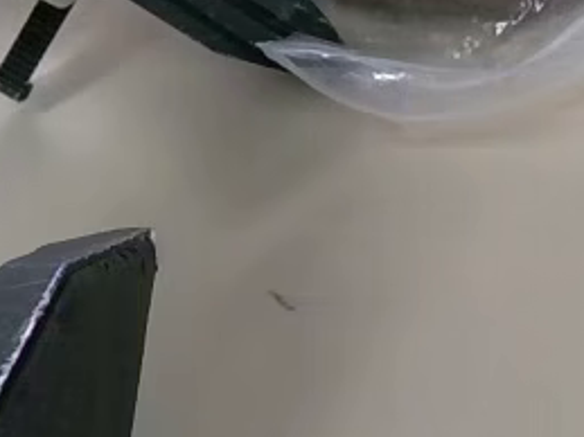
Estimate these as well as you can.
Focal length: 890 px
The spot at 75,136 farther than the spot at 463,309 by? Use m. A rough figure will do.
0.04
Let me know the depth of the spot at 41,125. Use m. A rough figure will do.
0.25
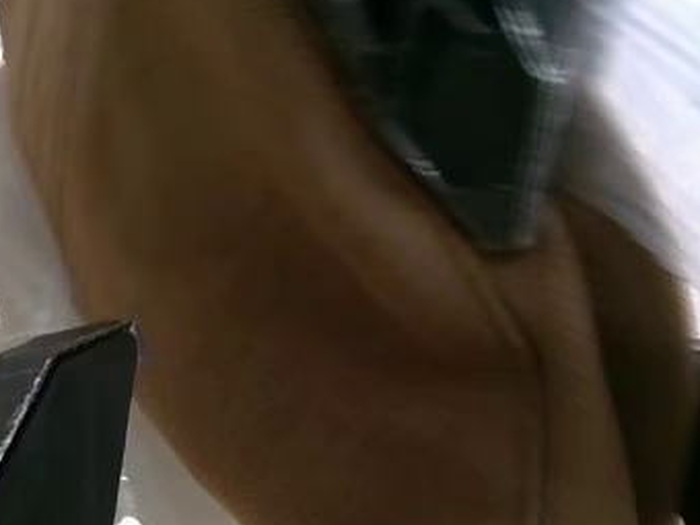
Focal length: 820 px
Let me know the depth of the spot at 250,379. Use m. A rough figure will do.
0.11
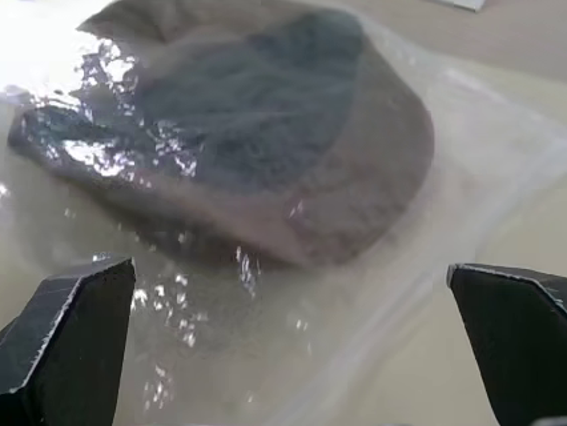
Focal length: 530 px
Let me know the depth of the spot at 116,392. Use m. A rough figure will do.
0.08
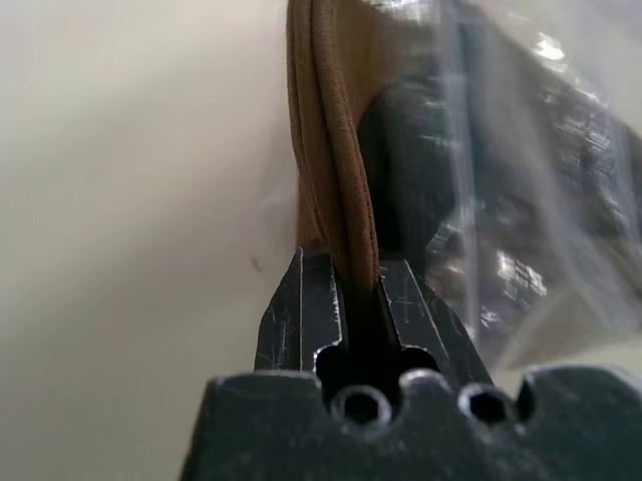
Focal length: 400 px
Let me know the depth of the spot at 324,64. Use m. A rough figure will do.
0.08
